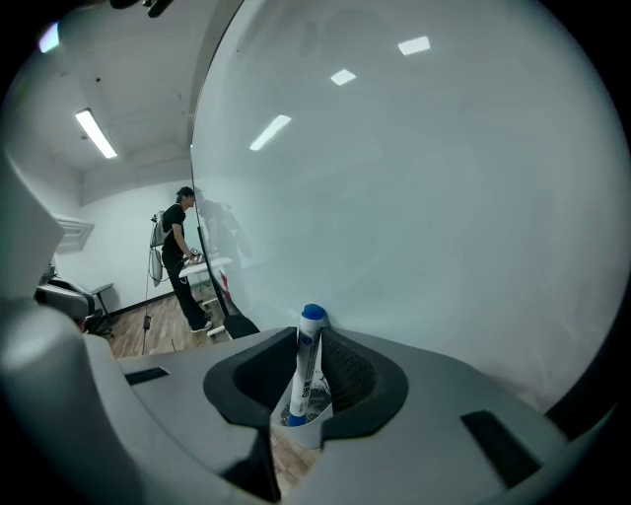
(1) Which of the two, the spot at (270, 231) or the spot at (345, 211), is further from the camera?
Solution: the spot at (270, 231)
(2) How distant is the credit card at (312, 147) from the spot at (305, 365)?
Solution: not found
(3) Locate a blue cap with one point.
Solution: (313, 312)
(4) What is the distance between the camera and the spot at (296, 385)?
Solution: 106 mm
